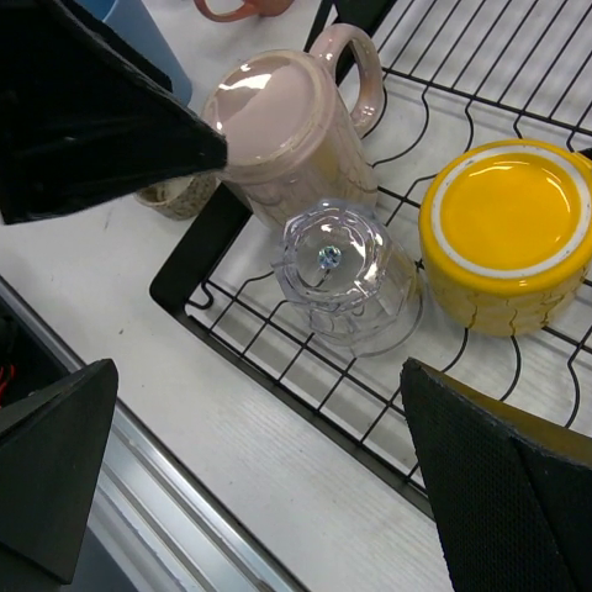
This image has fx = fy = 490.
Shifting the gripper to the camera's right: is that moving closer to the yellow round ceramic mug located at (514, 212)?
Yes.

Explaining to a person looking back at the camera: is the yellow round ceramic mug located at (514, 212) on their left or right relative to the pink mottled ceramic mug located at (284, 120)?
Left.

